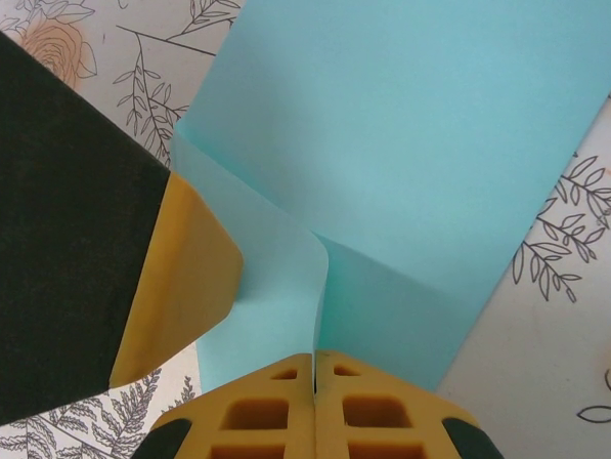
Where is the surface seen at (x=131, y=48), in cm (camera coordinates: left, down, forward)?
(5.8, -6.1, 13.5)

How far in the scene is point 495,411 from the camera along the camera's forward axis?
82 mm

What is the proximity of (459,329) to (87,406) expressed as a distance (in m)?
0.110

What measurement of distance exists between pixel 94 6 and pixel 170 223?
12.3 cm

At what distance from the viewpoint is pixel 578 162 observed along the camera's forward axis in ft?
0.269

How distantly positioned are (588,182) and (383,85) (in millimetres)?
51

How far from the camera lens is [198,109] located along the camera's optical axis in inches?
4.76

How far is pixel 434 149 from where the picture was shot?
0.307ft

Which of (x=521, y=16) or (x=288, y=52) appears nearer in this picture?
(x=521, y=16)

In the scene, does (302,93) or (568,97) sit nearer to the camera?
(568,97)

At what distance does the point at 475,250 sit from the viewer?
3.44 inches

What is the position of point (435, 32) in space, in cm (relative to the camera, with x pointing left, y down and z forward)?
(-3.2, -4.8, 9.7)

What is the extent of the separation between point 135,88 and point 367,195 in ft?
0.285

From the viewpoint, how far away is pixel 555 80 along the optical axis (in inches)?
3.37

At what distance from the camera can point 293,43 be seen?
0.112 metres

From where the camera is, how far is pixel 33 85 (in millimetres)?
54

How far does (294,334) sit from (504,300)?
0.049 meters

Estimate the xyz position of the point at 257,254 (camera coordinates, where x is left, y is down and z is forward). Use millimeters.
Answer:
(13, 7, 106)

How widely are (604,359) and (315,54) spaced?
0.316ft

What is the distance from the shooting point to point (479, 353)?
0.277 ft
